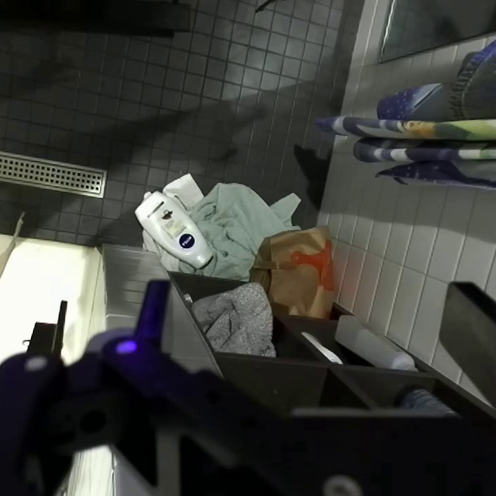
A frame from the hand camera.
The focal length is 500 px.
Can you tell how far the brown paper bag is from the camera? No need to be exact.
~4 feet
Am I right that the brown paper bag is wider than 1 foot?
no
